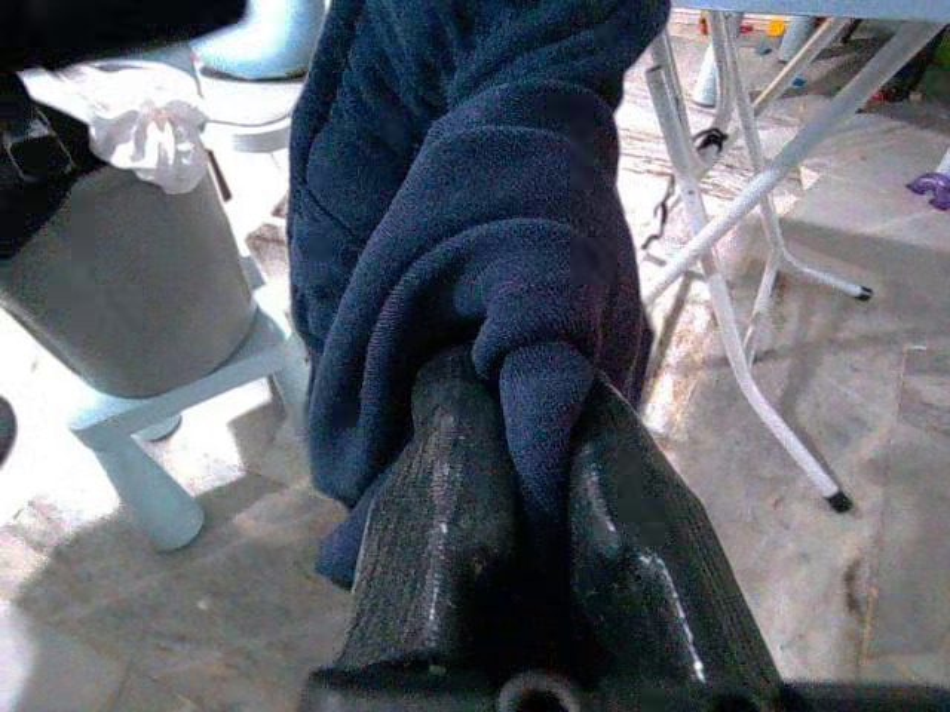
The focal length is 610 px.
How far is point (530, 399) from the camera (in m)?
0.07
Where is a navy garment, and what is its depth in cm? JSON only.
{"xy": [456, 215], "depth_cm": 8.8}
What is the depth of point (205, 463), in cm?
96.5
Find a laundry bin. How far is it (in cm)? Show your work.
Pixel: (129, 285)
Opposite edges: (64, 361), (218, 198)
Span in pixels = √((218 − 64)² + (361 − 198)²) = 224 px
Real span ≈ 23.6 cm
Distance = focal length × real span ÷ span in pixels = 610 × 23.6 ÷ 224 = 64.3 cm
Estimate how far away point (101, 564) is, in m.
0.86
